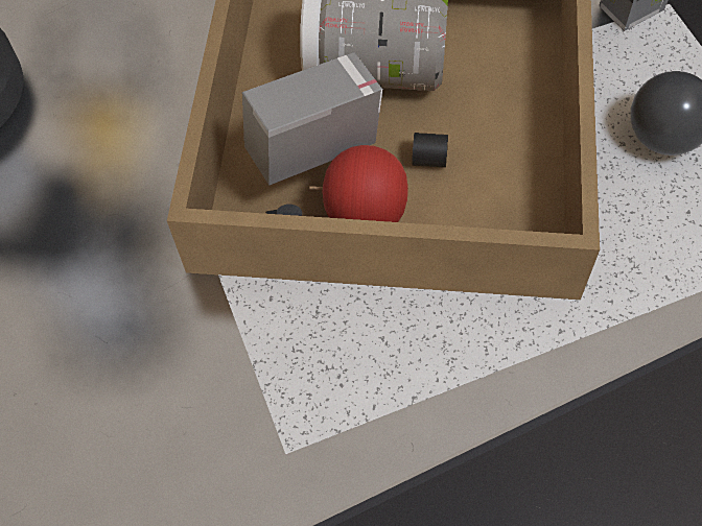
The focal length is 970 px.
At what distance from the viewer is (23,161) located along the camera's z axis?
0.799 metres

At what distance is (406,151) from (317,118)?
126mm

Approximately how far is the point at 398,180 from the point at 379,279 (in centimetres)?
7.6

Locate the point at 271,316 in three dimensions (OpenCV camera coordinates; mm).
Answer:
(-59, 40, 722)

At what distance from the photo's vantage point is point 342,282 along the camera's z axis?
0.732 m

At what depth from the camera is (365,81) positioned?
0.699 m

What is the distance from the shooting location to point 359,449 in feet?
2.198

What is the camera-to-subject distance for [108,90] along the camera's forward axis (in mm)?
833

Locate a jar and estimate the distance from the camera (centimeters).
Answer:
(378, 38), 75.2 centimeters

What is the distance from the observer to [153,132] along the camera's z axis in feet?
2.658

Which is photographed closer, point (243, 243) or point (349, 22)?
point (243, 243)

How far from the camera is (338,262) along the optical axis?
0.706 meters

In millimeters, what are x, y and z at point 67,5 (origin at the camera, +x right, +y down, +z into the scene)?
(-256, -233, 883)

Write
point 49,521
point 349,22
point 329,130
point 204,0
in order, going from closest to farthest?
point 49,521 → point 329,130 → point 349,22 → point 204,0

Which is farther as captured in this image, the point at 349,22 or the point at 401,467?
the point at 349,22

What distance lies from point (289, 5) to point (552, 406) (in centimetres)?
43.2

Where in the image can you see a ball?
[673, 113]

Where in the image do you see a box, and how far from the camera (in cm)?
(310, 117), 68.0 cm

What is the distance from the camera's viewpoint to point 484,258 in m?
0.681

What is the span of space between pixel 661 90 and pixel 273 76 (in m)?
0.322

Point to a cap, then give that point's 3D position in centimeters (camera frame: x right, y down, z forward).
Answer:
[429,149], at (6.2, -8.9, 76.0)
